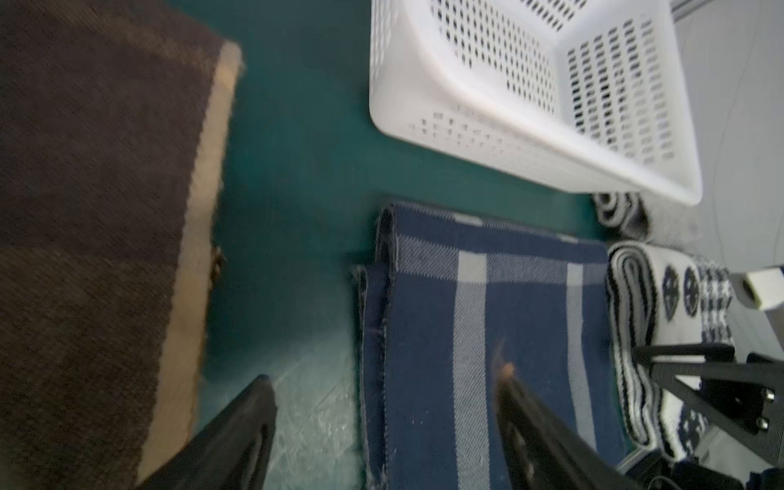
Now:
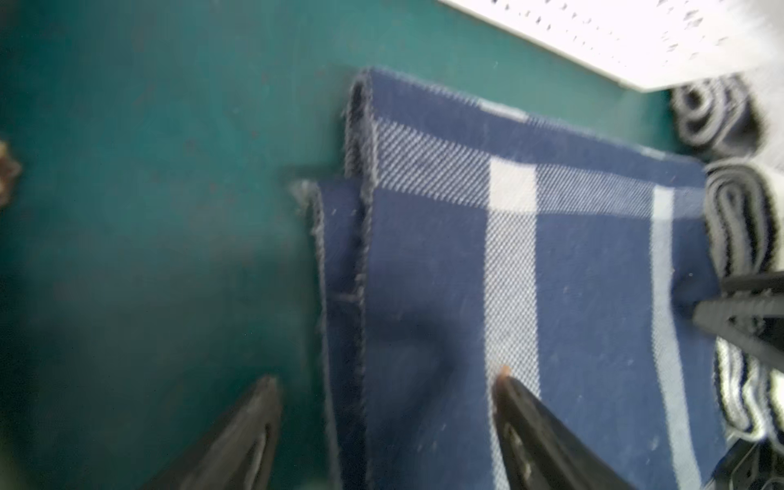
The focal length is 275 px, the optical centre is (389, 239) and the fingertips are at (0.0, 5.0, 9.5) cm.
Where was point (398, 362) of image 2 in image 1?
[404, 372]
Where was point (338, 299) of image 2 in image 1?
[372, 331]
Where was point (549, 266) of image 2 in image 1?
[494, 316]
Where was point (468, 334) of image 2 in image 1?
[443, 356]
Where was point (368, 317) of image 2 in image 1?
[388, 343]
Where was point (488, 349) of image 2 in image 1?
[454, 366]
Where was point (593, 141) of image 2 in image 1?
[526, 235]
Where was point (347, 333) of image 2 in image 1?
[376, 352]
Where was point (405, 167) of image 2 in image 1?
[412, 260]
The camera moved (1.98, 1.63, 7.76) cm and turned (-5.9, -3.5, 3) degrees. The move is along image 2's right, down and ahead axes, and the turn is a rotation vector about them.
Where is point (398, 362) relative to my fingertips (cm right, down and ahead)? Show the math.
Same point in image 1: (404, 372)
Lens distortion: small
Corrected for the turn = (404, 372) rotated by (5.9, 3.5, -3) degrees = (426, 338)
Parallax in x = 426 − 398 = 28 px
Pixels from centre = 426 − 389 = 37 px
Depth = (focal length × move right − pixels from centre × move ahead) ÷ parallax = (275 × 1.98 − 37 × 7.76) ÷ 28 = (544.5 − 287.12) ÷ 28 = 257.38 ÷ 28 = 9.2 cm
Right of the camera ≈ 0.3 cm
Down from the camera ≈ 3.9 cm
From the fingertips = (right, down, depth) − fingertips = (0.3, 3.9, 9.2) − (0.0, 5.0, 9.5) = (0.3, -1.1, -0.3) cm
Between the fingers? maybe
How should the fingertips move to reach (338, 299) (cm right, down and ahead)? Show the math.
Same point in image 1: (372, 331)
Lens distortion: small
Corrected for the turn = (372, 331) rotated by (5.9, 3.5, -3) degrees = (393, 301)
Parallax in x = 393 − 338 = 55 px
Pixels from centre = 393 − 389 = 4 px
Depth = (focal length × move right − pixels from centre × move ahead) ÷ parallax = (275 × 1.98 − 4 × 7.76) ÷ 55 = (544.5 − 31.04) ÷ 55 = 513.46 ÷ 55 = 9.3 cm
Right of the camera = (x − centre x) × depth ÷ focal length = (338 − 389) × 9.3 ÷ 275 = -1.7 cm
Down from the camera = (y − centre y) × depth ÷ focal length = (299 − 239) × 9.3 ÷ 275 = 2.0 cm
From the fingertips = (right, down, depth) − fingertips = (-1.7, 2.0, 9.3) − (0.0, 5.0, 9.5) = (-1.7, -3.0, -0.2) cm
Between the fingers? no
